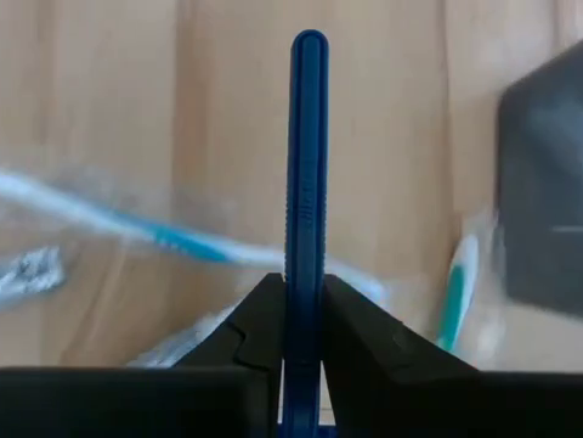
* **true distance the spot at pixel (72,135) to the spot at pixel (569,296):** 8.4 inches
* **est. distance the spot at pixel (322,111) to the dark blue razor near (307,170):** 0.6 inches
